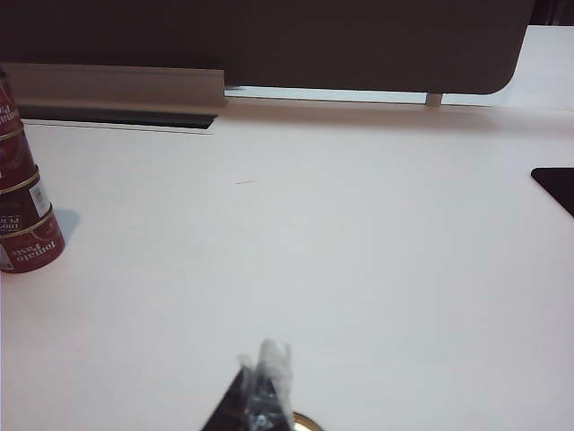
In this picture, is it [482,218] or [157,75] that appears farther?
[157,75]

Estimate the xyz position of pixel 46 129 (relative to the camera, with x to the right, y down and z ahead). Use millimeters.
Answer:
(-338, -116, 564)

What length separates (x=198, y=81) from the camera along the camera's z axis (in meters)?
0.619

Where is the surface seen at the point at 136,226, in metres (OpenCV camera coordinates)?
(-0.142, 0.011, 0.374)

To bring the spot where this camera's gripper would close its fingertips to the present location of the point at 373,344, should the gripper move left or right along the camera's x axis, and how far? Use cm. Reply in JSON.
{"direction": "right", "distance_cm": 6.2}

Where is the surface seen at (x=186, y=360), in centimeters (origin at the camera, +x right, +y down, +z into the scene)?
(-6.6, 9.1, 25.5)

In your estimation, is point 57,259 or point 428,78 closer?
point 57,259

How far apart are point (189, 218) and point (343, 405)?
224mm

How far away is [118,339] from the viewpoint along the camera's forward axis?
0.882 ft

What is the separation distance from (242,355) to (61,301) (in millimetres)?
144

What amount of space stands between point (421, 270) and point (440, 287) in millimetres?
21

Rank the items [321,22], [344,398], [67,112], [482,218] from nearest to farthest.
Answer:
[344,398], [482,218], [321,22], [67,112]

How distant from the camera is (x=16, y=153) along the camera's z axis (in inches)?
11.28

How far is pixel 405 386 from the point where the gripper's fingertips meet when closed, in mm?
175

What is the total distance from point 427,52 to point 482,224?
0.320 meters

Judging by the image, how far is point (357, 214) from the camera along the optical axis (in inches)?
15.37

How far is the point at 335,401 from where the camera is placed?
0.763 feet

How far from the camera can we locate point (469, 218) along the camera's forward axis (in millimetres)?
382

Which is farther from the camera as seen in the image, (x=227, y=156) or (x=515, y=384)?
(x=227, y=156)

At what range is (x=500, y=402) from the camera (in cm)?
23.1

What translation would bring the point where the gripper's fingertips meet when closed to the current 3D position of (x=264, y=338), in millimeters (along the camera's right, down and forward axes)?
(-10, 45, 174)

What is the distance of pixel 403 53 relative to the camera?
59.0 cm

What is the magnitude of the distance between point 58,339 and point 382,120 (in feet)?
1.567

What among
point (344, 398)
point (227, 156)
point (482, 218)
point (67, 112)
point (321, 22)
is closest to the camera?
point (344, 398)

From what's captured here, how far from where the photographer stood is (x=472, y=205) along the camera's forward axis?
40.1 cm

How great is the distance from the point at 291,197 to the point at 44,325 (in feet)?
0.771

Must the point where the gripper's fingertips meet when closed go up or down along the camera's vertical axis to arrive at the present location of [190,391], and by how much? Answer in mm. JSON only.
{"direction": "down", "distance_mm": 66}
